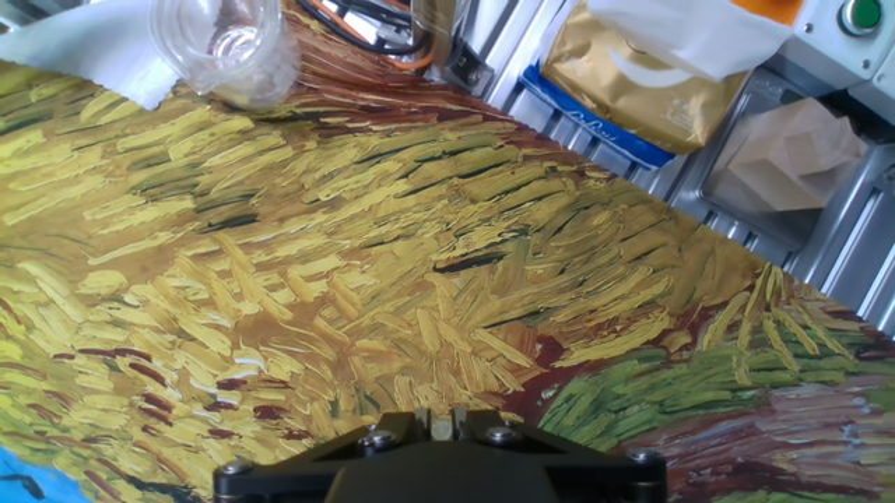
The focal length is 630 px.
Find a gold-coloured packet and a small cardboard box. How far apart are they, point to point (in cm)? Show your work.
Gold-coloured packet: at (650, 77), depth ≈ 46.1 cm
Small cardboard box: at (790, 147), depth ≈ 46.4 cm
Gap in the image plane ≈ 11.5 cm
Depth gap = 46.4 - 46.1 = 0.3 cm
Distance = √(gap in the image plane² + depth gap²) = √(11.5² + 0.3²) = 11.5 cm
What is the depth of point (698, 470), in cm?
54.5
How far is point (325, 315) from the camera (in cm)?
52.4
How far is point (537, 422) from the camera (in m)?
0.54
